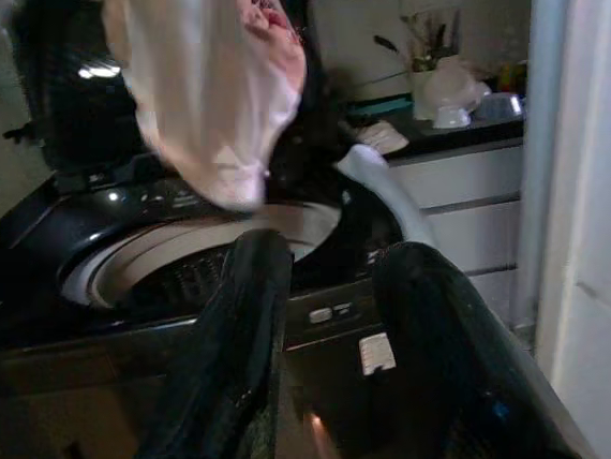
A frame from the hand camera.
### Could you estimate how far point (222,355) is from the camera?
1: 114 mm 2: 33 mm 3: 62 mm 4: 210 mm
3: 62 mm

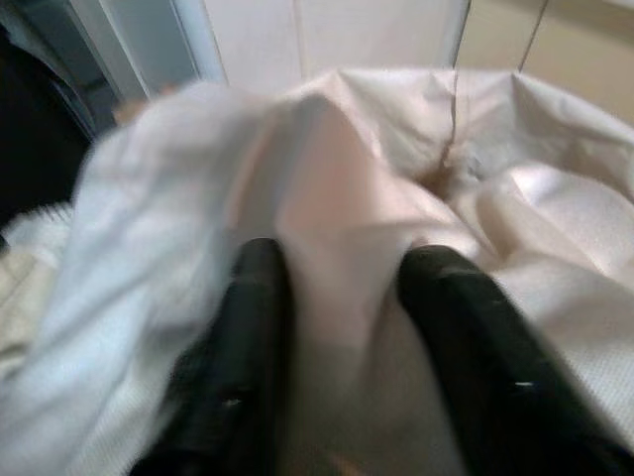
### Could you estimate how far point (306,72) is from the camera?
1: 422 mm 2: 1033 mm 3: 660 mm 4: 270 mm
4: 270 mm

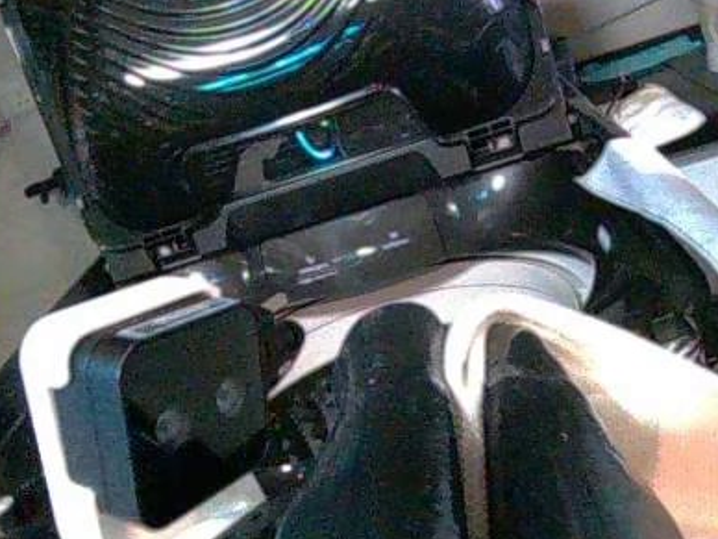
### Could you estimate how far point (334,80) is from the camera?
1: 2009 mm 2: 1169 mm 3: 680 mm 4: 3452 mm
3: 680 mm

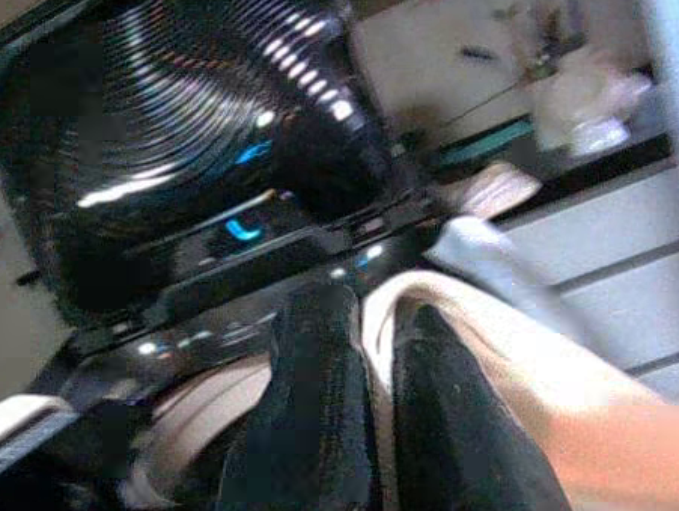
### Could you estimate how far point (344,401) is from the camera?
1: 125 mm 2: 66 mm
2: 66 mm

